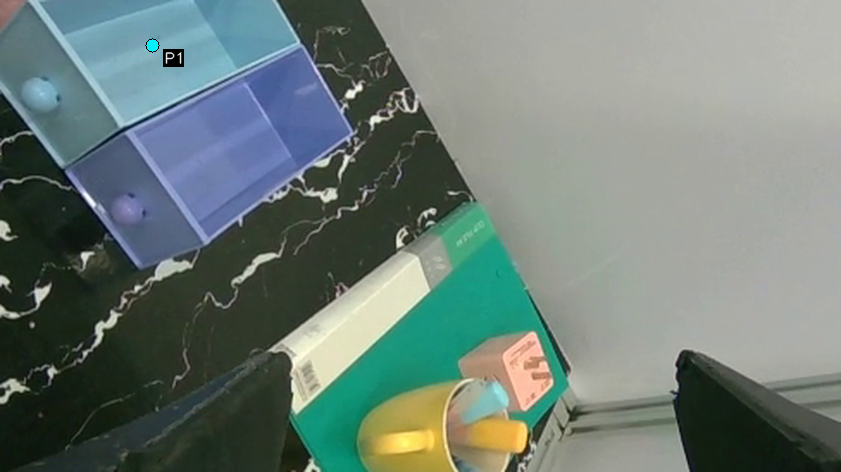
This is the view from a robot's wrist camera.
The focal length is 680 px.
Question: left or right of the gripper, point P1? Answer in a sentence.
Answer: In this image, point P1 sits on the gripper's left.

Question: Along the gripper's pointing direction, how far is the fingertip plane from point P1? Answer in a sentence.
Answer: The axial distance from the jaws to point P1 is 13.5 in.

